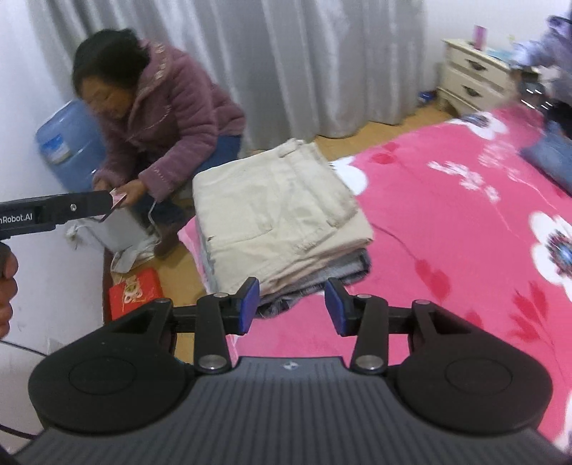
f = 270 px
### I'd like the distance from the camera to the spot at pixel (399, 175).
approximately 0.540 metres

### Between the spot at pixel (145, 270) and the spot at pixel (112, 112), how far is it?
approximately 0.679 metres

### Checking: how far is the spot at pixel (344, 68) from the spot at pixel (125, 165)?
approximately 1.110 metres

### does the spot at pixel (125, 165) exceed 1.1 metres in distance from the camera
Yes or no?
no

